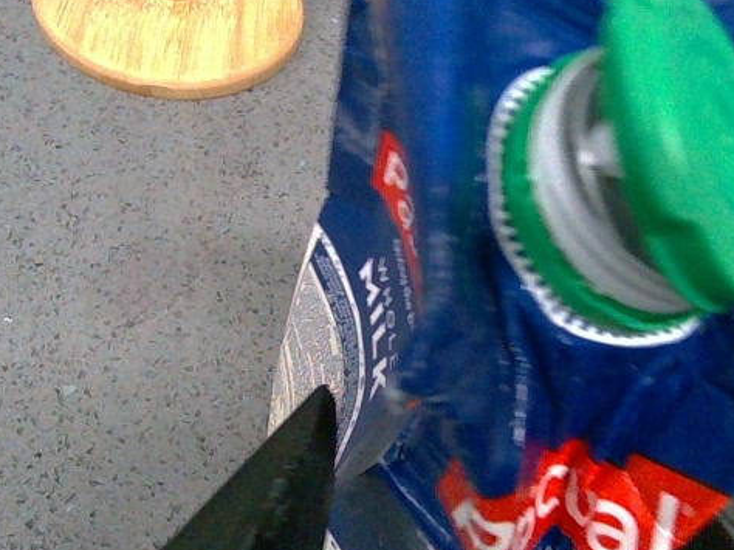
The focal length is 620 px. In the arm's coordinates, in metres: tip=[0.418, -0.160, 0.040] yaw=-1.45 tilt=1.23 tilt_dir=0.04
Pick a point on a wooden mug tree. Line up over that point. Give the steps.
Wooden mug tree: pixel (172, 8)
Going straight down, the gripper lands at: (477, 410)
Gap right in the image ≈ -0.116 m
Gap up in the image ≈ 0.255 m
Image right, in the arm's axes = (cos(yaw), sin(yaw)) = (cos(-1.45), sin(-1.45)) = (0.121, -0.993)
Image up, in the arm's axes = (-sin(yaw), cos(yaw)) = (0.993, 0.121)
Move = gap right · image right + gap up · image up = -0.116 · (0.121, -0.993) + 0.255 · (0.993, 0.121) = (0.239, 0.146) m
New position = tip + move = (0.418, -0.160) + (0.239, 0.146) = (0.657, -0.014) m
Length of the move = √(0.239² + 0.146²) = 0.280 m
Lined up before the move (within 0.02 m)? 0.280 ≥ 0.02, so no
